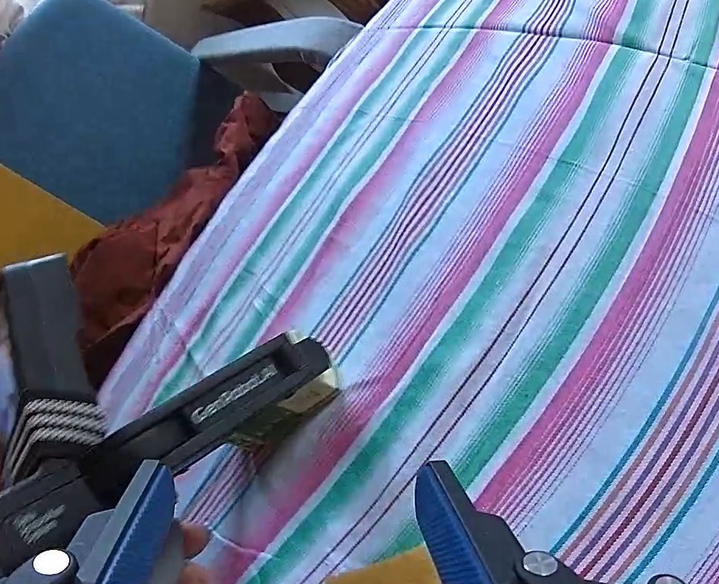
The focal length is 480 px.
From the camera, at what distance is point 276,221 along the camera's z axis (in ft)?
1.150

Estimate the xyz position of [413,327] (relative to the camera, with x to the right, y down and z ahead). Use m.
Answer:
(0.027, 0.017, 0.236)

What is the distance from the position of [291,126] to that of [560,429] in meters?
0.343

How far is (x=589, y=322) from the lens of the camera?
0.591 ft

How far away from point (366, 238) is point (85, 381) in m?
0.187

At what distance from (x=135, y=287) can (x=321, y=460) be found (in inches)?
14.65

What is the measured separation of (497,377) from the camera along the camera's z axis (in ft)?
0.641

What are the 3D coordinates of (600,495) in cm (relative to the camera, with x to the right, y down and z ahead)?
(8.9, 6.9, 14.5)

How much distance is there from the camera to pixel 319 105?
396 millimetres

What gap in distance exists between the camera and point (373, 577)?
0.486 ft

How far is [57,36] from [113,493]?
0.934m

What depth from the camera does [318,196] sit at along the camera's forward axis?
334 mm

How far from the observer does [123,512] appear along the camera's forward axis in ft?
0.270

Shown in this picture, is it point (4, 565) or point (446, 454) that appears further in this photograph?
point (446, 454)

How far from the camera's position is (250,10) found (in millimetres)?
992

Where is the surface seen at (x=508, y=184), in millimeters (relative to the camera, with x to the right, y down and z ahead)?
(79, -57, 238)

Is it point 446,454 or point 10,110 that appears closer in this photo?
point 446,454

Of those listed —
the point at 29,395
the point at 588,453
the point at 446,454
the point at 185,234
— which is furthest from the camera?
the point at 185,234

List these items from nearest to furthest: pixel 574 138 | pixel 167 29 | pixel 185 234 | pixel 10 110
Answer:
pixel 574 138
pixel 185 234
pixel 10 110
pixel 167 29

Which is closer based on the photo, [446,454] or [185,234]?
[446,454]

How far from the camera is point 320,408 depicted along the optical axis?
0.247 m

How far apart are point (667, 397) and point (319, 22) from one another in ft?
1.816
